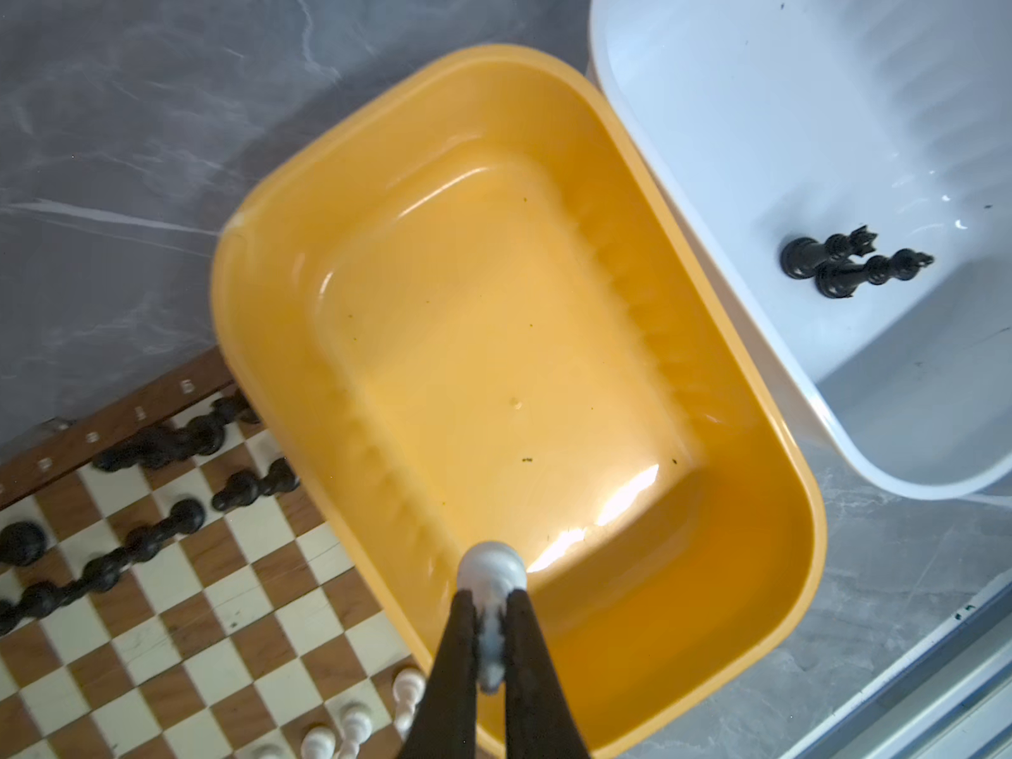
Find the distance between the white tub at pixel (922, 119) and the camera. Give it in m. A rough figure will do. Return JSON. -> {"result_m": 0.21}
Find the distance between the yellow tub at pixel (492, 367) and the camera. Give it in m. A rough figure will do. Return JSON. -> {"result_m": 0.22}
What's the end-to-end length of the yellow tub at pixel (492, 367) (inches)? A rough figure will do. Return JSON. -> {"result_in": 10}
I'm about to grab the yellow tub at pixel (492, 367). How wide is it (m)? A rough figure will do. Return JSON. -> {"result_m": 0.16}
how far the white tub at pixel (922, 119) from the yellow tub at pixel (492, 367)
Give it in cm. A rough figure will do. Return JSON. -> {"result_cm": 25}
